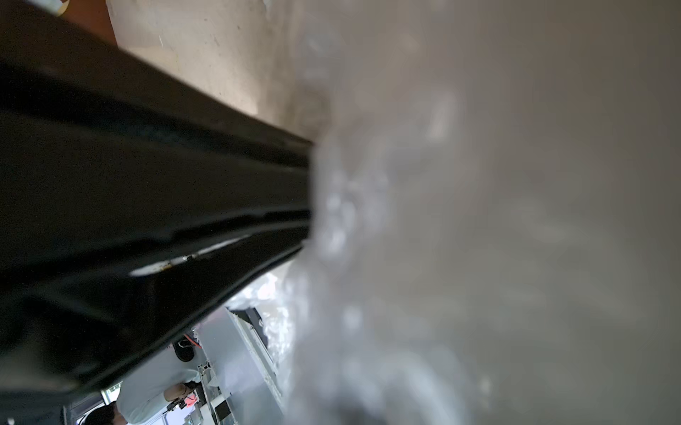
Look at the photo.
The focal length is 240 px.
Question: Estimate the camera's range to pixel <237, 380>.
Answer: About 0.373 m.

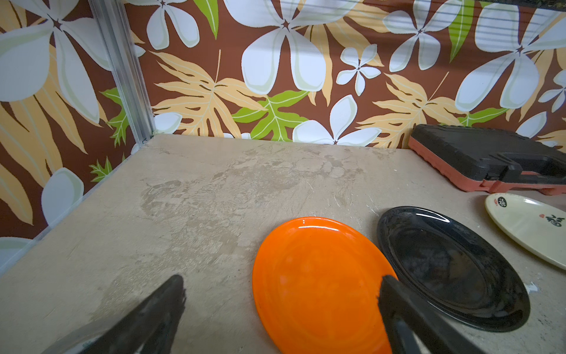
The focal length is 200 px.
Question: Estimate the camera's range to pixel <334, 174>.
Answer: About 0.383 m.

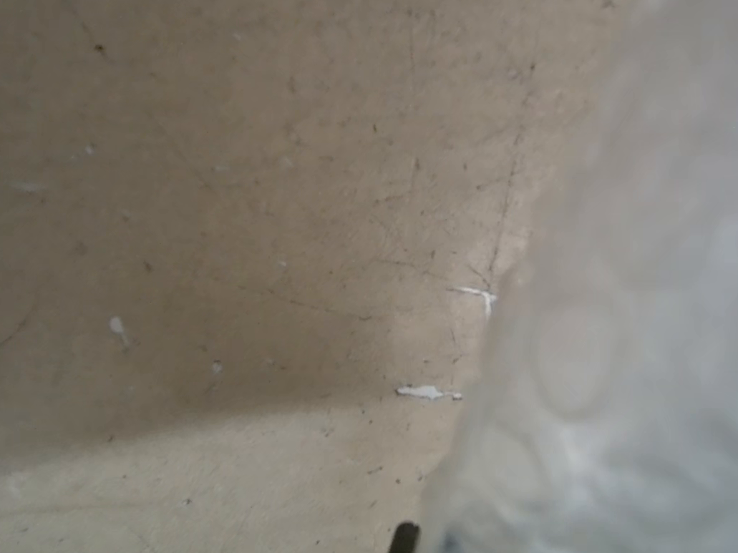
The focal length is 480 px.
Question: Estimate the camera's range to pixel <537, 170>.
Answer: About 0.101 m.

